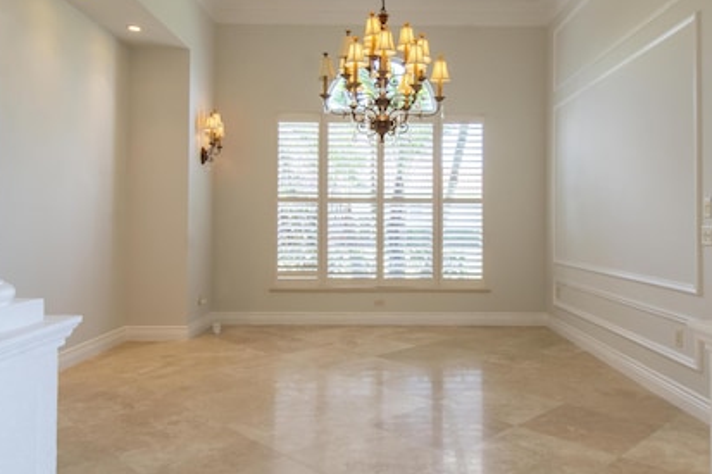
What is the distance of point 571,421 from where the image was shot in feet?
10.4

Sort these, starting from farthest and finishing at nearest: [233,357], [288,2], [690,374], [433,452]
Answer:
[288,2] → [233,357] → [690,374] → [433,452]

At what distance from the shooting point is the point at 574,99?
202 inches

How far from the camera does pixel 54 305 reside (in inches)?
166

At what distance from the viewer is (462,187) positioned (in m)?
6.12

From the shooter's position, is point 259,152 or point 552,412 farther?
point 259,152

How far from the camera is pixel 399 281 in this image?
6.16 metres

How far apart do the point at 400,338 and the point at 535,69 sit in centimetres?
342

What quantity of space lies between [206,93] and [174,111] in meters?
0.60

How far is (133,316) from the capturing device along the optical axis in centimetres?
539

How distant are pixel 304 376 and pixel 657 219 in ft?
9.20

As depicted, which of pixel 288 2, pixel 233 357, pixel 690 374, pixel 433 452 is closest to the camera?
pixel 433 452

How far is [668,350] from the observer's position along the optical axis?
11.7 feet

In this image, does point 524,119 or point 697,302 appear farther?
point 524,119

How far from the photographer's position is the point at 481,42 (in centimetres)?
603

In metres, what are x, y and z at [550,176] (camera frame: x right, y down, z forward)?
(2.18, -0.68, 5.86)

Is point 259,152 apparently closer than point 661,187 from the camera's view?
No

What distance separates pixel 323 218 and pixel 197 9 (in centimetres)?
258

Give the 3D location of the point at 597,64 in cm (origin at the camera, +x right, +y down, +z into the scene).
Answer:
(214, -153, 458)

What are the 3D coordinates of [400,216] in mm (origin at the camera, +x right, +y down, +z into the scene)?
(528, -249, 6164)

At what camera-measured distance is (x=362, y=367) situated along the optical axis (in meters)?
4.39

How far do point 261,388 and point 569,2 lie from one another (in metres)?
4.69

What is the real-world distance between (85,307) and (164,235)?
999 millimetres
